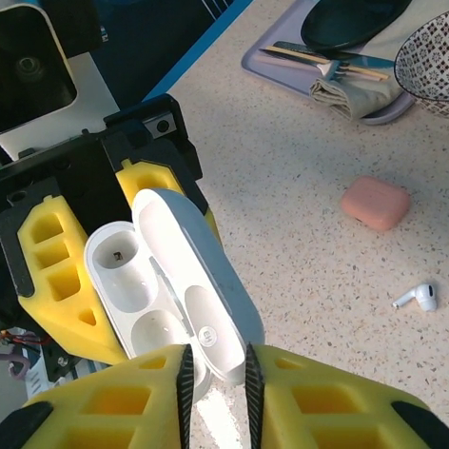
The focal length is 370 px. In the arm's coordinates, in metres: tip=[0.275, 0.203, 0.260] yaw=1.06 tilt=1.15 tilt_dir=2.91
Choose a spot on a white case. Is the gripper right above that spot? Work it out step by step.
White case: at (157, 279)
Going straight down, the gripper lands at: (229, 367)
Offset right in the picture ≈ -0.021 m
Offset up in the picture ≈ 0.027 m
Picture right, in the arm's axes = (cos(yaw), sin(yaw)) = (cos(1.06), sin(1.06)) = (0.489, 0.872)
Picture up, in the arm's axes = (-sin(yaw), cos(yaw)) = (-0.872, 0.489)
Move = offset right * picture right + offset up * picture up = -0.021 * (0.489, 0.872) + 0.027 * (-0.872, 0.489) = (-0.034, -0.005) m
Goal = tip + move = (0.275, 0.203) + (-0.034, -0.005) = (0.241, 0.198) m
Distance to move = sqrt((-0.034)^2 + (-0.005)^2) = 0.034 m
Lined up (within 0.02 m)? 0.034 >= 0.02, so no
